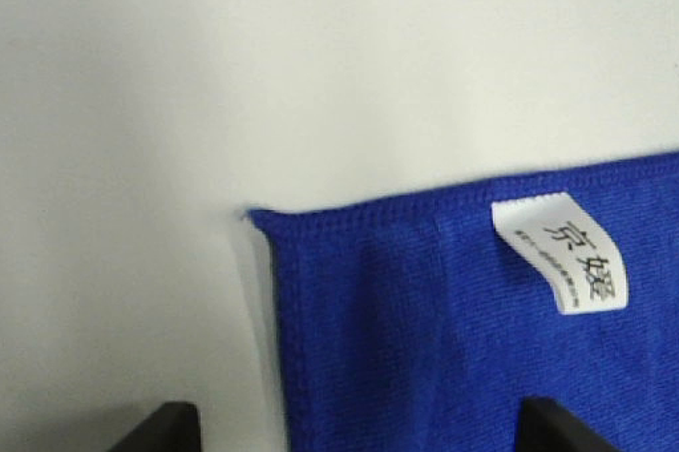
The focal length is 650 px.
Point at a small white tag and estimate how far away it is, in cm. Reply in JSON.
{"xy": [562, 253], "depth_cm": 14.6}
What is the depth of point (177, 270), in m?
0.12
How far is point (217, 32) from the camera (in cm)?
12.5
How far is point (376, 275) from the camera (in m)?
0.14
